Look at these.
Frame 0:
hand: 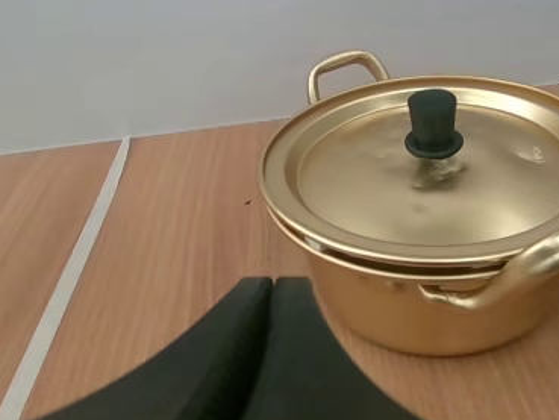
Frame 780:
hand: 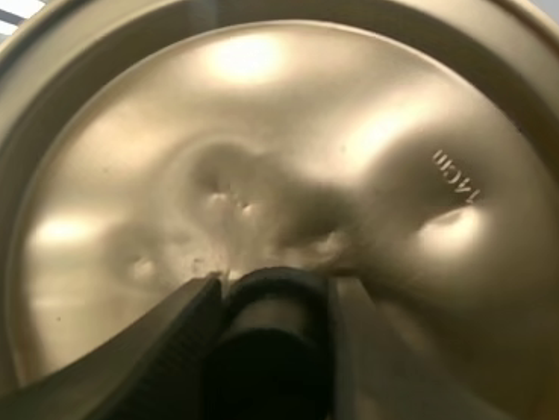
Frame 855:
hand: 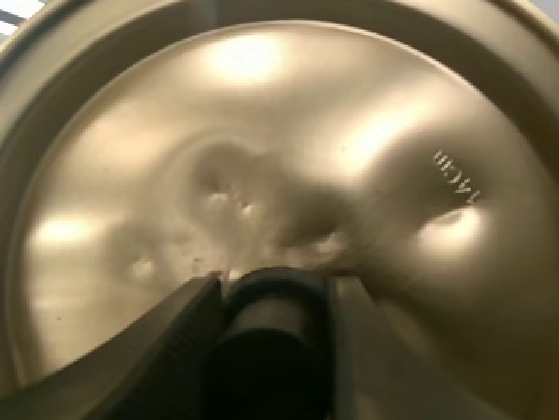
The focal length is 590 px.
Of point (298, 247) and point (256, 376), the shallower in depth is point (256, 376).
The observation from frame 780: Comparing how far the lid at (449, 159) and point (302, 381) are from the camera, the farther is the lid at (449, 159).
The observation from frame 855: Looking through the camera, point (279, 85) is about 15.5 cm away.
